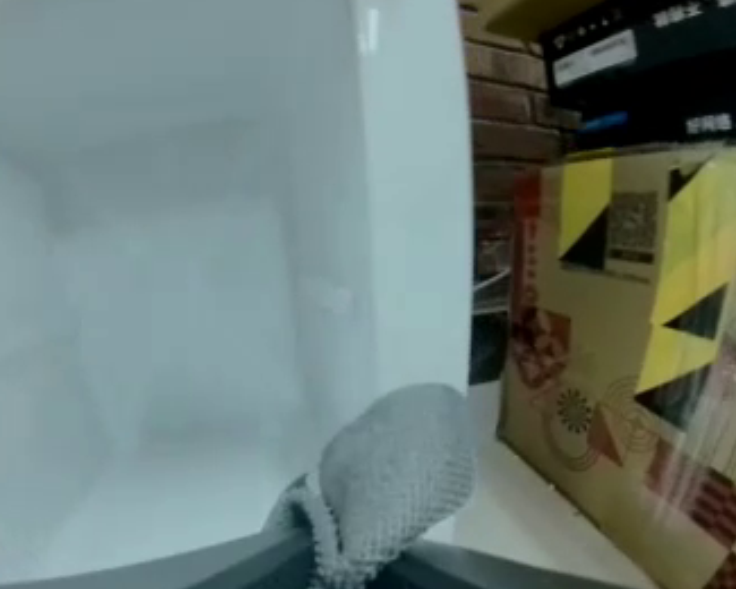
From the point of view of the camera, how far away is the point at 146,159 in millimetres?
230

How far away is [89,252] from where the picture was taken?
224mm

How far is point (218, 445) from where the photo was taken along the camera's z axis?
262mm

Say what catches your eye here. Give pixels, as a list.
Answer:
- grey mesh cloth [390,467]

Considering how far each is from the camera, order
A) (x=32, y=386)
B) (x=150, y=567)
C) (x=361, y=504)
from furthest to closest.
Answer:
(x=32, y=386) > (x=361, y=504) > (x=150, y=567)

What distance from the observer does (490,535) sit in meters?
0.220

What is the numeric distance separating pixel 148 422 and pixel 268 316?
143 millimetres

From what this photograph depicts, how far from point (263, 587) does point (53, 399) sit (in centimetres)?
28.4

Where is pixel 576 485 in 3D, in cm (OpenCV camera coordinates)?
(17.6, 14.9, 23.3)

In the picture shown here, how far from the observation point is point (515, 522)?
0.749 feet

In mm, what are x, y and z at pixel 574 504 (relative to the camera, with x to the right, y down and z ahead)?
(178, 166, 231)

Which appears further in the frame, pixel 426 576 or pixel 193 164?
pixel 193 164

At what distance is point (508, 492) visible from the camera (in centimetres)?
25.7

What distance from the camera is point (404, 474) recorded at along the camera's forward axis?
88mm

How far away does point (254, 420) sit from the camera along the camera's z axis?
0.892ft

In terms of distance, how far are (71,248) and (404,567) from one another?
0.307m

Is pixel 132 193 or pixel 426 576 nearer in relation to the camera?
pixel 426 576

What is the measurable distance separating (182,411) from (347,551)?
23.9 cm
